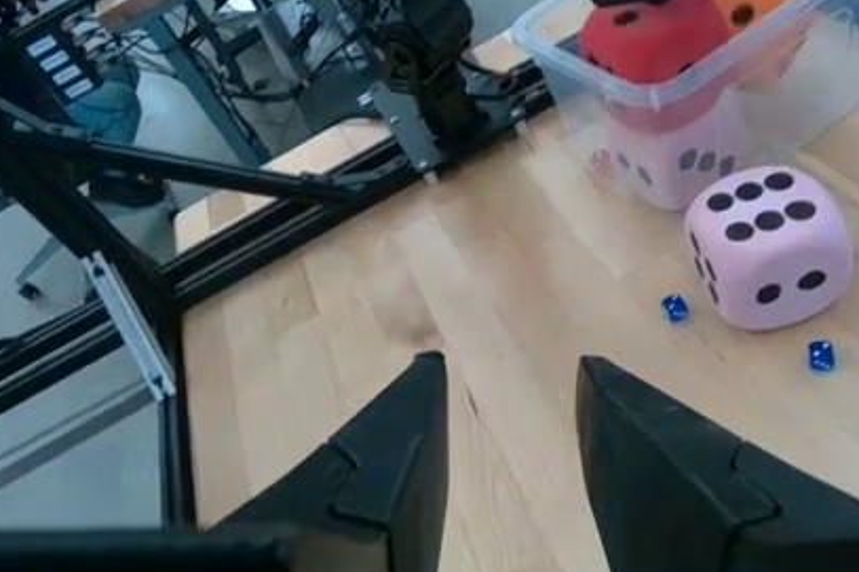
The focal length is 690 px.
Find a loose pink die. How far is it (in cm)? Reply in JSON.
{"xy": [769, 245], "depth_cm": 41.2}
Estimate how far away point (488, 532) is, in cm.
43.6
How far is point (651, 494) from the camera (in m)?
0.08
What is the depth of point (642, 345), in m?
0.49
